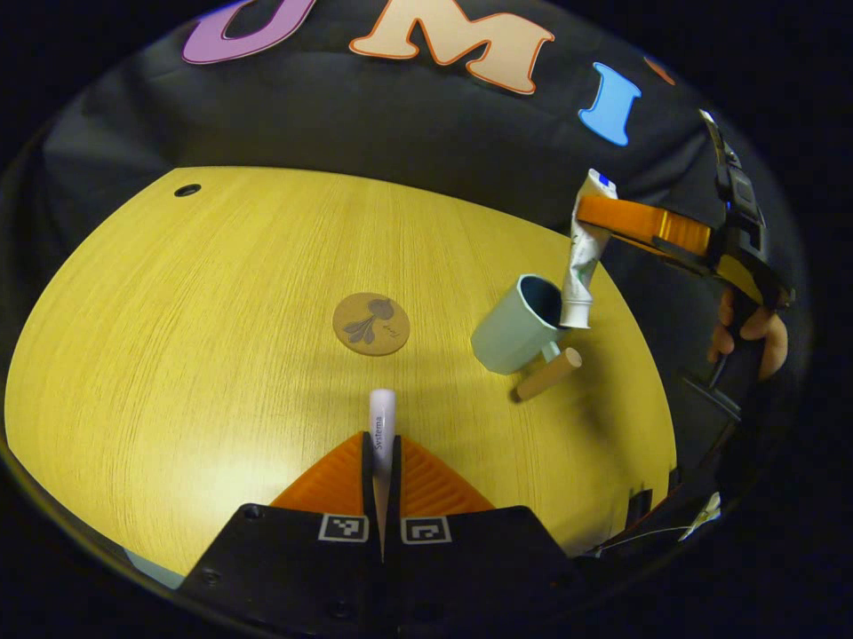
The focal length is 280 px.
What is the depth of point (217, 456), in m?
0.182
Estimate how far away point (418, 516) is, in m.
0.076
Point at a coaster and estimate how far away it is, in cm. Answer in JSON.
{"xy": [369, 320], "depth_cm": 31.2}
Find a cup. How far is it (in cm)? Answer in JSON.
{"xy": [518, 331], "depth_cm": 24.9}
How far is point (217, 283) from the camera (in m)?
0.295
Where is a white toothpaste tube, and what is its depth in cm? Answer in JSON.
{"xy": [589, 236], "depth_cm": 19.0}
